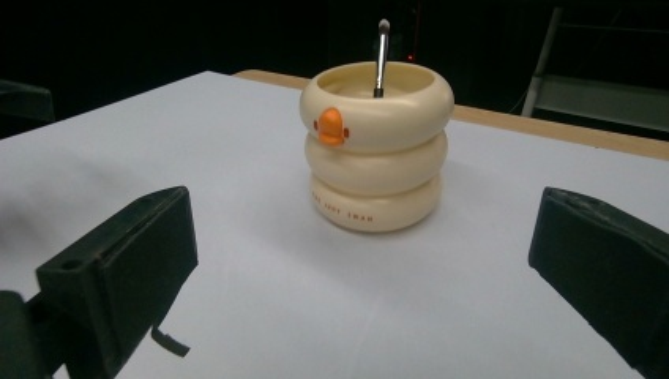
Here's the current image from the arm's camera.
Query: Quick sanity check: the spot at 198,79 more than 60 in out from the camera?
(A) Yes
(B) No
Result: (B) No
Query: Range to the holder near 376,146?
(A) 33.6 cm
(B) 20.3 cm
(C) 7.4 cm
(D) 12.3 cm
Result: (B) 20.3 cm
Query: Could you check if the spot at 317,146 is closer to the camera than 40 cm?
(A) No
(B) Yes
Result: (B) Yes
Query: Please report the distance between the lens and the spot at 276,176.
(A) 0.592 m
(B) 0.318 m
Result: (B) 0.318 m
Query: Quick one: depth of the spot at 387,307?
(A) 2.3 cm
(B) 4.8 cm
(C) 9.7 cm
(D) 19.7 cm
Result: (D) 19.7 cm
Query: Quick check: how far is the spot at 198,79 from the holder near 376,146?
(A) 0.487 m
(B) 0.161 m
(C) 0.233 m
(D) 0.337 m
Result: (A) 0.487 m
